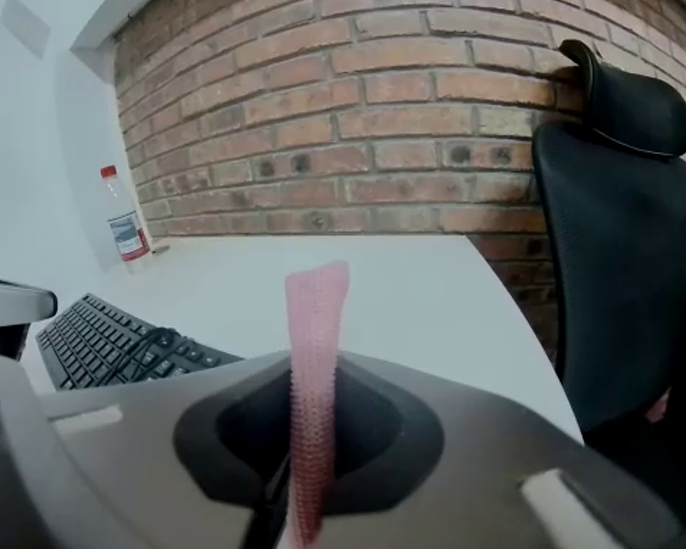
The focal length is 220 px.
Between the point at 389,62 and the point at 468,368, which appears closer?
the point at 468,368

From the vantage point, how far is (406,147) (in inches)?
13.03

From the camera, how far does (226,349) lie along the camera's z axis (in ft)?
0.634

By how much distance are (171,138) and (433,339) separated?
2.178 feet

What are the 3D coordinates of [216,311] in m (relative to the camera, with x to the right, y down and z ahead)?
(-0.158, 0.050, 0.247)

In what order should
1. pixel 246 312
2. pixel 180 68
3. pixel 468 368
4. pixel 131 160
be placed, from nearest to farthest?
pixel 468 368 < pixel 246 312 < pixel 180 68 < pixel 131 160

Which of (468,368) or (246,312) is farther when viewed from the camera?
(246,312)

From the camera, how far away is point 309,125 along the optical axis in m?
0.335

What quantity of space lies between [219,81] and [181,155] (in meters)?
0.207

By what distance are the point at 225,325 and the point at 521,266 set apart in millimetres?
542

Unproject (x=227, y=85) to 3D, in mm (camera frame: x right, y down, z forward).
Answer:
(-228, -381, 304)

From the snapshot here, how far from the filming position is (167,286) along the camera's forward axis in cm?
30.1

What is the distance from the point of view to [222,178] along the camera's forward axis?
0.416 metres

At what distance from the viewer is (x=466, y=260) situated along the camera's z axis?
0.310 metres

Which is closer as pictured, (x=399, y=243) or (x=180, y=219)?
(x=399, y=243)

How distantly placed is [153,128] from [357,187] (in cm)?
56.6

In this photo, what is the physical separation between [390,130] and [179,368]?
0.427m

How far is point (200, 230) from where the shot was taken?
501 millimetres

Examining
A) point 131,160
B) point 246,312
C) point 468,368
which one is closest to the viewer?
point 468,368

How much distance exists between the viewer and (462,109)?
0.281m

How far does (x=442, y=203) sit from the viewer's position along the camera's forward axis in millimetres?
370

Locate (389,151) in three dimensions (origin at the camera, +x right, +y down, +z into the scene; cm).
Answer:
(8.4, -21.1, 34.0)

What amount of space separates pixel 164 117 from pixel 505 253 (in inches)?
33.34
